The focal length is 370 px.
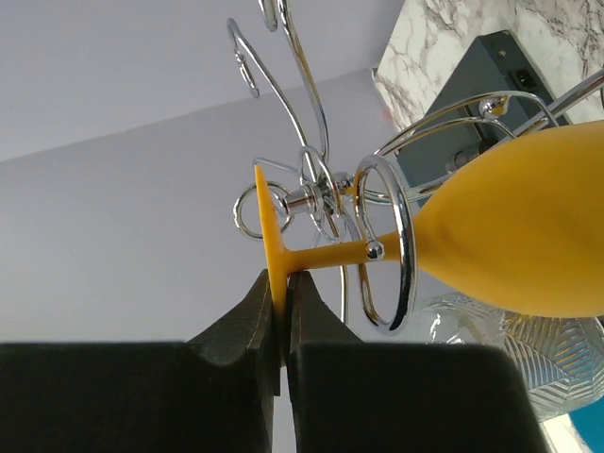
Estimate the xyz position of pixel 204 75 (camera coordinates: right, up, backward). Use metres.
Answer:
(-0.176, 0.270, -0.641)

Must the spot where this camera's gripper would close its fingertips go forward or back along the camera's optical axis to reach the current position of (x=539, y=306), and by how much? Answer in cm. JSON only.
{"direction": "back", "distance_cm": 1.8}

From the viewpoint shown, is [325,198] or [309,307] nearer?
[309,307]

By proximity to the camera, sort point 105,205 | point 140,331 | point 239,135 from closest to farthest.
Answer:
point 140,331 → point 105,205 → point 239,135

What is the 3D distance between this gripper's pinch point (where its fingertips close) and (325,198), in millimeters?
67

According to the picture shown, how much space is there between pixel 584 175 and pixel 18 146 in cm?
78.2

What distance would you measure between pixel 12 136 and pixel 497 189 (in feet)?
2.411

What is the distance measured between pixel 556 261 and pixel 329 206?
0.113m

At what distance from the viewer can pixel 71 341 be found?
0.574m

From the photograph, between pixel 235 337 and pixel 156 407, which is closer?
pixel 156 407

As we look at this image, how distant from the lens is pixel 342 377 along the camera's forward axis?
32 mm

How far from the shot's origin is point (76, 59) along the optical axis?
0.519 meters

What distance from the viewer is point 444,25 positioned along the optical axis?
524 mm

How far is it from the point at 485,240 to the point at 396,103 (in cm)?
64.2

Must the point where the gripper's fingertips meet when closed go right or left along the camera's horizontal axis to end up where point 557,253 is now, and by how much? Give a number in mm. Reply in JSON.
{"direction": "right", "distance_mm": 90}

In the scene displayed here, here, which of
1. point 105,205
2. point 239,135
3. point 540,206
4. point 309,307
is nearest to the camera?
point 309,307

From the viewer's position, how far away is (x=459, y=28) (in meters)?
0.499

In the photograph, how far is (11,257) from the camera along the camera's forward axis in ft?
1.974

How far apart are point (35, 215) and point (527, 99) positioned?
2.449 ft

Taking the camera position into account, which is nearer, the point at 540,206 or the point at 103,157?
the point at 540,206

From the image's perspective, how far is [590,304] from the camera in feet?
0.408

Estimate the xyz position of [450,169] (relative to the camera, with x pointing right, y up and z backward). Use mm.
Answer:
(198, 84, -502)

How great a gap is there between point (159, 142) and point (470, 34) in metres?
0.541

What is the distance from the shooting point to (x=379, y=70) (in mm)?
730

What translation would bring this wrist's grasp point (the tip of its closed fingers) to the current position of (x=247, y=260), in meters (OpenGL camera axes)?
(-0.093, -0.033, -0.494)

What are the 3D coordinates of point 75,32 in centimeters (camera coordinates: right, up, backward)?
(-30.3, 26.2, -48.3)

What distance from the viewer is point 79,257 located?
0.614 meters
